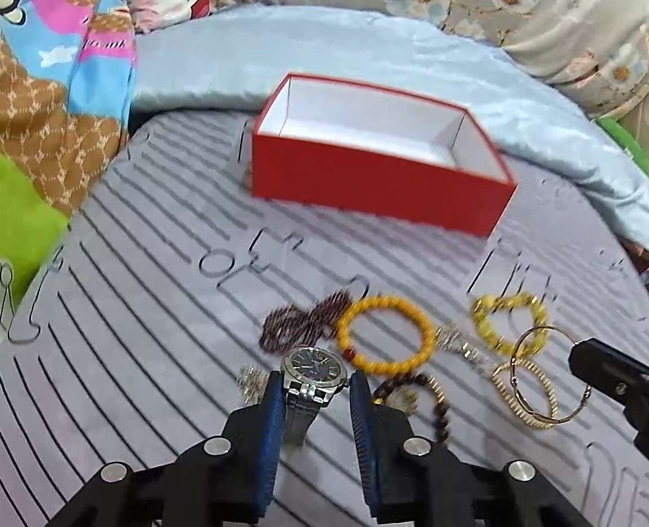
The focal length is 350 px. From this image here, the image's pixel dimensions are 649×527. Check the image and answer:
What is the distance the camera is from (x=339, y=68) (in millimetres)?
504

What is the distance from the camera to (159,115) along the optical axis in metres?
0.403

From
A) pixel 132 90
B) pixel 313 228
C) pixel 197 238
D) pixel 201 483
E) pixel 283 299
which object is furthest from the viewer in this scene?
pixel 132 90

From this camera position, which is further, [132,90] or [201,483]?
[132,90]

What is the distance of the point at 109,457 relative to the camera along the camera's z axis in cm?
14.3

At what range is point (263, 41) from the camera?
0.586 meters

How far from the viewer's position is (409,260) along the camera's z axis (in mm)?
275

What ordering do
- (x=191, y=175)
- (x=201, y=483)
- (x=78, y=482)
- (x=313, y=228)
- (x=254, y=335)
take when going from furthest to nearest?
(x=191, y=175) → (x=313, y=228) → (x=254, y=335) → (x=78, y=482) → (x=201, y=483)

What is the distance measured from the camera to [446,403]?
7.78 inches

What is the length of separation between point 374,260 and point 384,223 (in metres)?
0.047

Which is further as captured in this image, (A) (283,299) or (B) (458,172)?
(B) (458,172)

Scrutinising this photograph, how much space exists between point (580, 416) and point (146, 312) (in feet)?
1.076

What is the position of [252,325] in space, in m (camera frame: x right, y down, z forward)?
(-0.046, 0.039, 0.216)

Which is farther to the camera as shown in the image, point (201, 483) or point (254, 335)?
point (254, 335)

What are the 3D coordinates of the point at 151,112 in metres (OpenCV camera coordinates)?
(-0.231, -0.209, 0.400)

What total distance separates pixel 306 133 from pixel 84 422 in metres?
0.371

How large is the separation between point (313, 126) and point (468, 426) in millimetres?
371

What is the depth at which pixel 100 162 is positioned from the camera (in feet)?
1.146

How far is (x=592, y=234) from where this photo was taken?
36.2 centimetres

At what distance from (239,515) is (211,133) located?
39.6 cm

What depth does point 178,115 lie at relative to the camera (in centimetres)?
40.3

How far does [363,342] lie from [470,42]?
1218mm

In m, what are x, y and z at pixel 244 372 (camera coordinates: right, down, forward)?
(-0.047, 0.064, 0.195)
